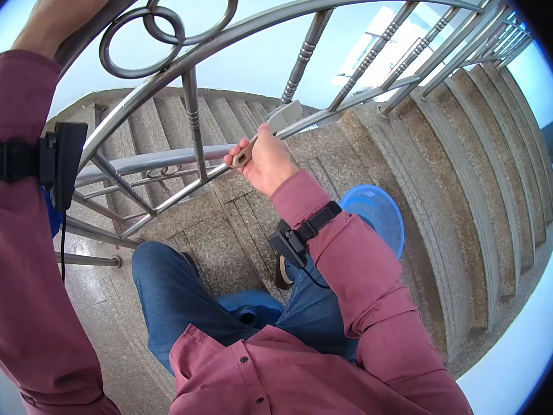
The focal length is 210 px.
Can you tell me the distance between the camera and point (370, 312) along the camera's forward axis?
0.793 feet

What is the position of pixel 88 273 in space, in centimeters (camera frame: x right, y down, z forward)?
(-139.0, 48.6, 106.5)

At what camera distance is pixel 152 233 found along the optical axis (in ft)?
3.377

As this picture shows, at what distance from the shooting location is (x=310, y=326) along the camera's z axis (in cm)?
35.9

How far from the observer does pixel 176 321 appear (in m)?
0.354

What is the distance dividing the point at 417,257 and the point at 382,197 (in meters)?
0.349

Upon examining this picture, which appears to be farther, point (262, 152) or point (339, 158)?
point (339, 158)

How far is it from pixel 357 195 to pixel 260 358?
65.8 cm

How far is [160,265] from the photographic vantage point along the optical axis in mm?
395

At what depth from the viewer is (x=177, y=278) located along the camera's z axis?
1.326ft

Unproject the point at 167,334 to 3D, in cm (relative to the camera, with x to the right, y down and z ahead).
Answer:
(-22.6, 26.9, 34.6)

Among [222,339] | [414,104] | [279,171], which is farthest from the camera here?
[414,104]

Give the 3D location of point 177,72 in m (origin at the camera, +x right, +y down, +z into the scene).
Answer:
(-0.130, -0.187, 0.225)

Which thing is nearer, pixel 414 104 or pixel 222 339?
pixel 222 339

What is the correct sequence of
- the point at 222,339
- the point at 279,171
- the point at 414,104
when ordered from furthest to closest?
the point at 414,104 → the point at 222,339 → the point at 279,171

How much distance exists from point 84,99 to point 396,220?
2.665m

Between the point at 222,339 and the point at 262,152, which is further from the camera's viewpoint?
the point at 222,339

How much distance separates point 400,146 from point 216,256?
3.263ft

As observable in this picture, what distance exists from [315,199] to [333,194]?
1.796ft

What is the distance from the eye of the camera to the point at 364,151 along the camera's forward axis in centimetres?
88.1

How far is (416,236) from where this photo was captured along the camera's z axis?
2.557ft

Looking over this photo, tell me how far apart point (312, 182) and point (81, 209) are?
1867 mm

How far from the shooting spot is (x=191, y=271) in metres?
0.457
